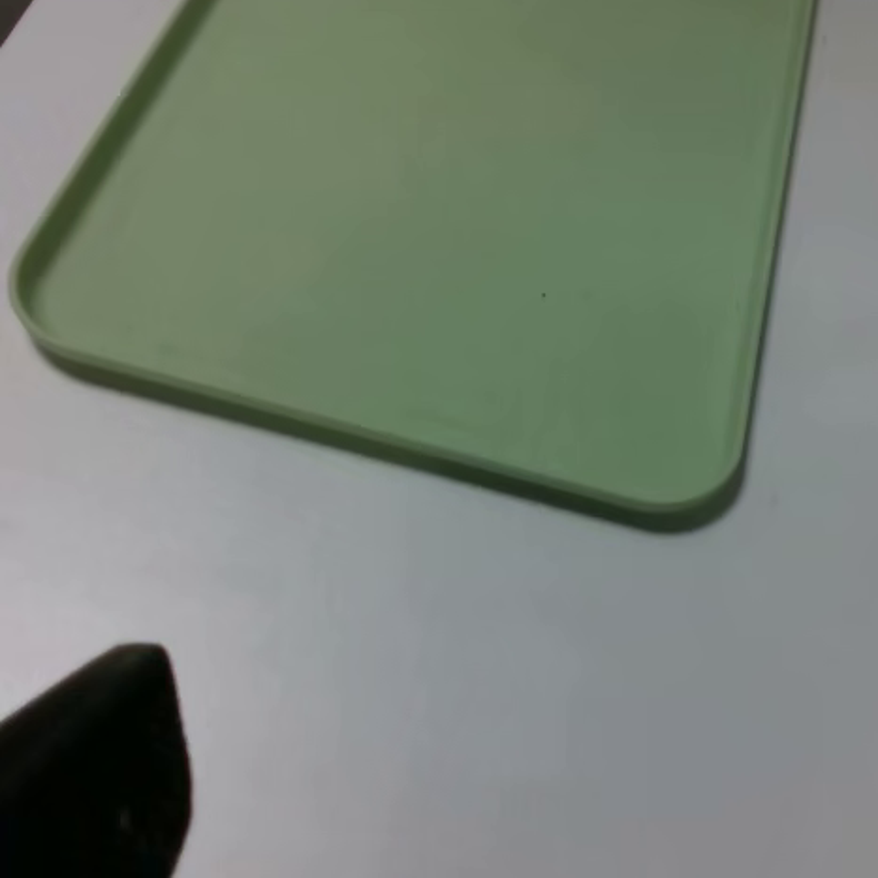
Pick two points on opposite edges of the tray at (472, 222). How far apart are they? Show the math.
True span ≈ 26.2 cm
Edge pixels: (88, 146), (774, 258)
Apparent span = √((774 − 88)² + (258 − 146)²) = 695 px
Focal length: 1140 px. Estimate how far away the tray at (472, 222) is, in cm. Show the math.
Distance from the camera = focal length × true span ÷ apparent span = 1140 × 26.2 ÷ 695 = 43.0 cm
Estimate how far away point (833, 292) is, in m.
0.45
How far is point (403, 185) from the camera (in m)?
0.45
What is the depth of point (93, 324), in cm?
39.4
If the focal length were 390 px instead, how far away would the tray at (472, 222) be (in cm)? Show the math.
Distance from the camera = focal length × true span ÷ apparent span = 390 × 26.2 ÷ 695 = 14.7 cm
